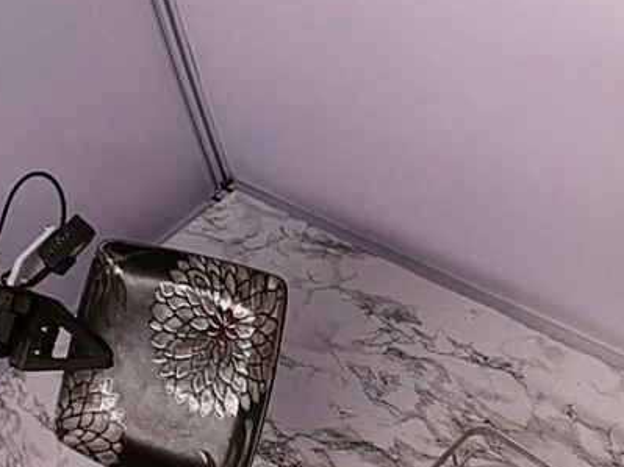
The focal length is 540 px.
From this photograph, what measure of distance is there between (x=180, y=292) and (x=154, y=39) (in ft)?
1.76

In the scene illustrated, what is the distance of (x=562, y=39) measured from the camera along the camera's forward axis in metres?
0.40

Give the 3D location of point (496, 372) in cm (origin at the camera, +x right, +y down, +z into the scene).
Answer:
(20.3, 15.4, 55.7)

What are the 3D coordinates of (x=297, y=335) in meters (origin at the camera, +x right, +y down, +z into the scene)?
(-0.018, 0.125, 0.660)

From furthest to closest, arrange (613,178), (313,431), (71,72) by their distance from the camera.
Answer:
(71,72)
(313,431)
(613,178)

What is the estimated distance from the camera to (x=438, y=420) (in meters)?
0.53

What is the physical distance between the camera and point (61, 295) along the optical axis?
0.80m

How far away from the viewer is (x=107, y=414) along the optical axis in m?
0.42

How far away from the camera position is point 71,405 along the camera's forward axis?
1.416 feet

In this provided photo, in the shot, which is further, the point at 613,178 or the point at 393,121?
the point at 393,121

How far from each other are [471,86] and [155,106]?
0.55 metres

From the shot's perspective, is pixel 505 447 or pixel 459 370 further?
pixel 459 370

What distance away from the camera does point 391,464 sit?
0.51 metres

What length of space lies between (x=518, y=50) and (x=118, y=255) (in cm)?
39.7

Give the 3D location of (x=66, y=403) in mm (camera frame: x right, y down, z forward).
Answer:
(-222, 149, 433)

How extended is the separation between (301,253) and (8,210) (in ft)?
1.47

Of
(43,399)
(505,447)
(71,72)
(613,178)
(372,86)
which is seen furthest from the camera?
(71,72)

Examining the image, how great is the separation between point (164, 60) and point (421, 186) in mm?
480

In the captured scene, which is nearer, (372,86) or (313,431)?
(313,431)

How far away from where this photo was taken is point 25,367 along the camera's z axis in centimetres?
40.8

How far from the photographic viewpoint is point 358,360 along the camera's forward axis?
613 millimetres

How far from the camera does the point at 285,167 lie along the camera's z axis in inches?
32.95

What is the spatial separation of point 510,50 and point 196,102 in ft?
1.92
